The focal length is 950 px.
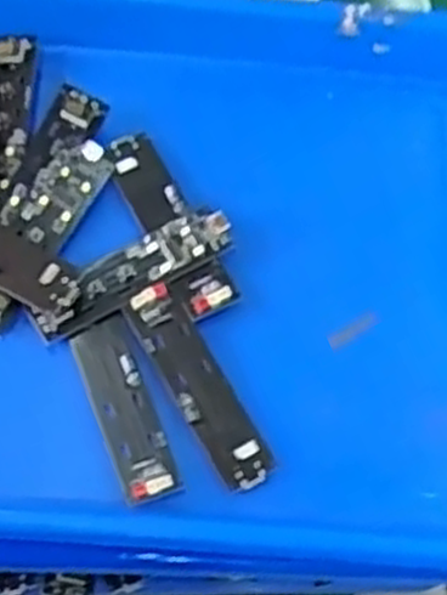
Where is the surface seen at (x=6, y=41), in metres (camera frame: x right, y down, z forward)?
(-0.098, -0.114, 0.440)

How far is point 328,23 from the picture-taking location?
1.458 ft

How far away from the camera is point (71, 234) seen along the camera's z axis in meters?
0.410

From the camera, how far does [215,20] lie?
44.0cm

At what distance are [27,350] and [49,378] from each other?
0.015m

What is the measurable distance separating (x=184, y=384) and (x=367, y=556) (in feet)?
0.332

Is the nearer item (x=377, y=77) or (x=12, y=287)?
(x=12, y=287)

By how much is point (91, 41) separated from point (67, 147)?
0.062m

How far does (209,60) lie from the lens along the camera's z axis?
45.6 cm

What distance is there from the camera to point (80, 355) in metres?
0.391

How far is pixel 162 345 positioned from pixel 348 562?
4.60 inches

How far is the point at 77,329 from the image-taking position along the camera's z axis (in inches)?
15.45

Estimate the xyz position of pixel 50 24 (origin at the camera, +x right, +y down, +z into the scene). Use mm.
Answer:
(-78, -121, 439)

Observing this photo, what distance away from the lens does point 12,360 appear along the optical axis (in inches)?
15.39

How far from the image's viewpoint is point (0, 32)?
0.440 meters

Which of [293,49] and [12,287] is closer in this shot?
[12,287]

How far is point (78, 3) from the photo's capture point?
43.3 cm

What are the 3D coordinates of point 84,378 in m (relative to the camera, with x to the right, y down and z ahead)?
(-0.057, 0.034, 0.389)

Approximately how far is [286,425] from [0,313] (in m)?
0.127
